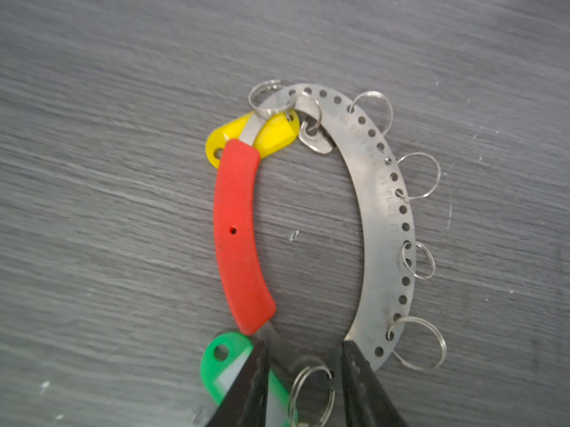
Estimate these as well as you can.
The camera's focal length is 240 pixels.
**Does the hand show up to the left of the red sleeve at (x=236, y=237) in the frame?**
No.

**Assuming the fingertips can cover 2.5 inches in a straight line, is the yellow-tagged key at (x=279, y=134) too far for them to reach?**
Yes.

**Starting at the red sleeve at (x=236, y=237) in the picture, would you move down or up to reach the yellow-tagged key at (x=279, y=134)?**
Up.

